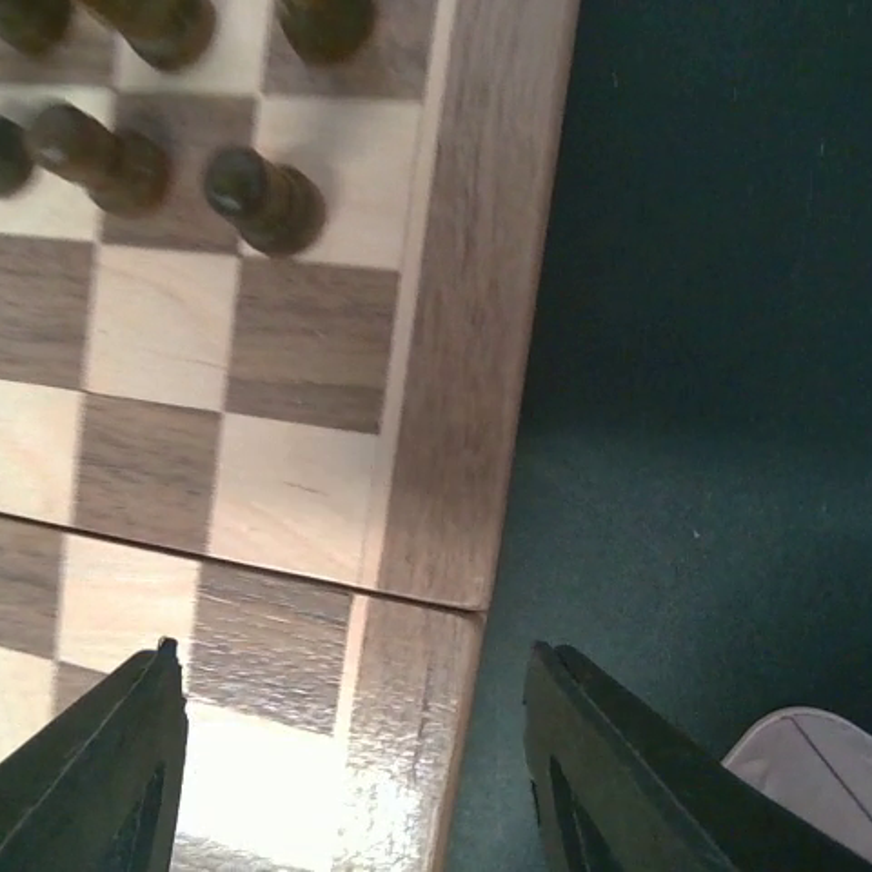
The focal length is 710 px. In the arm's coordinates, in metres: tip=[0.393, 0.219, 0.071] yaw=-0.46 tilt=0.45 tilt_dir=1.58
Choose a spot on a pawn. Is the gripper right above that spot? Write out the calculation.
Pawn: at (262, 198)
Where the gripper would land: (395, 610)
Offset right in the image ≈ -0.017 m
Offset up in the image ≈ 0.070 m
Image right, in the arm's axes = (cos(yaw), sin(yaw)) = (cos(-0.46), sin(-0.46)) = (0.896, -0.444)
Image up, in the arm's axes = (-sin(yaw), cos(yaw)) = (0.444, 0.896)
Move = offset right · image right + offset up · image up = -0.017 · (0.896, -0.444) + 0.070 · (0.444, 0.896) = (0.016, 0.070) m
New position = tip + move = (0.393, 0.219) + (0.016, 0.070) = (0.409, 0.289) m
Distance to move = √(0.016² + 0.070²) = 0.072 m
Lined up (within 0.02 m)? 0.072 ≥ 0.02, so no
